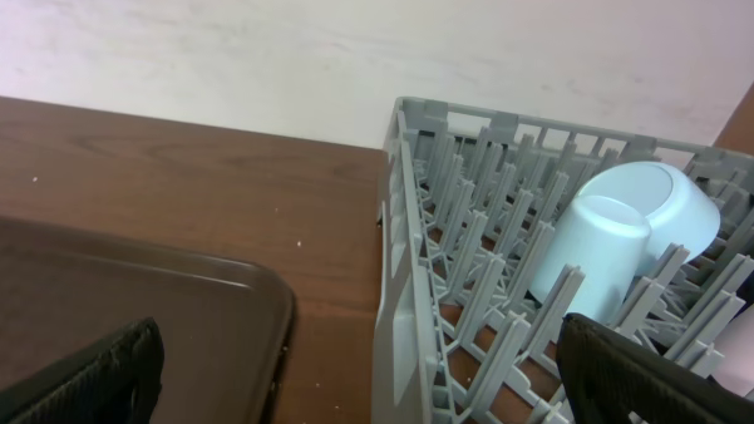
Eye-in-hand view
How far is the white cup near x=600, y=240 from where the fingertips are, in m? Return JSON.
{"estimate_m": 0.270}
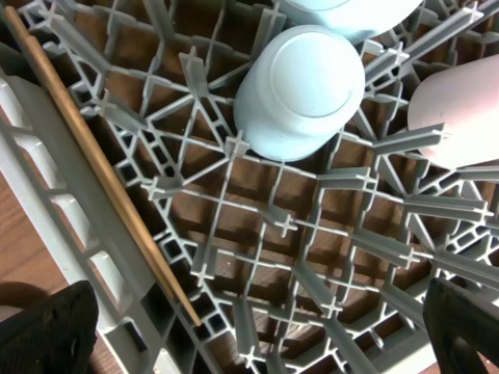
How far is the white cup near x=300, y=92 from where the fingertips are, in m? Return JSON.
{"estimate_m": 0.113}
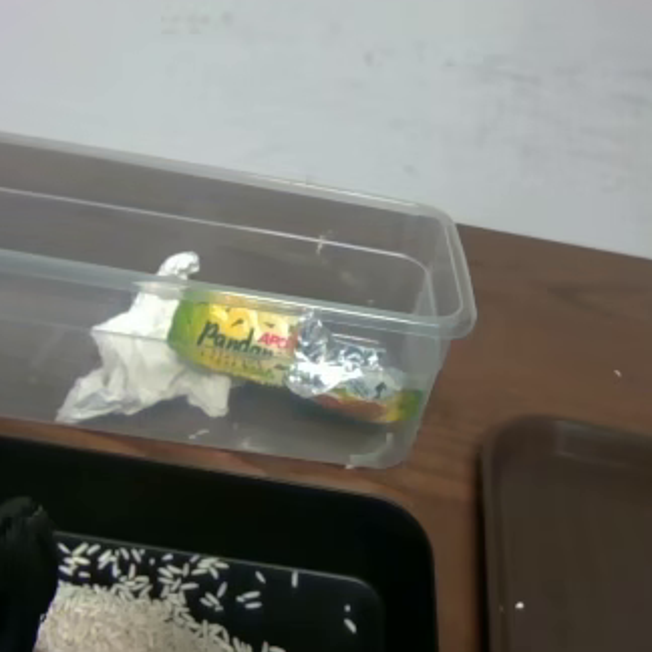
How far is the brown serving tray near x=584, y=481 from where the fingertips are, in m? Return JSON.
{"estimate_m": 0.290}
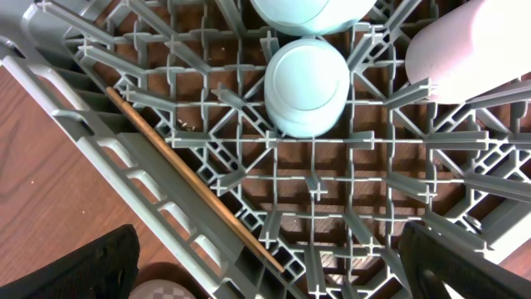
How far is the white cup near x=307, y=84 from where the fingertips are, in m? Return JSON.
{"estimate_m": 0.117}
